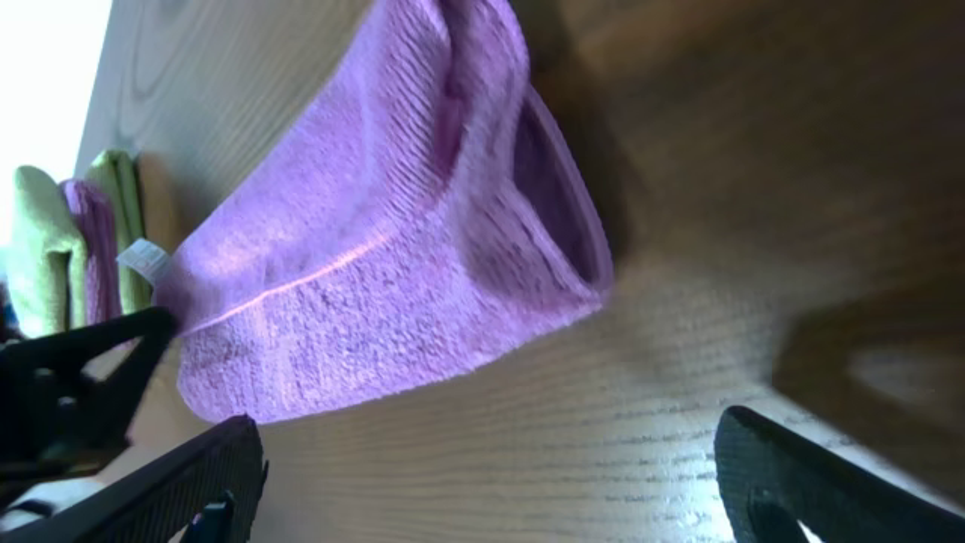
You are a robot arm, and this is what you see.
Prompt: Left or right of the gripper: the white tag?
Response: Left.

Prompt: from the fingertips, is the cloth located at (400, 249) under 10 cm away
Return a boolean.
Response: True

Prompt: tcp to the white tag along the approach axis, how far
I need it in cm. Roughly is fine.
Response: 24 cm.

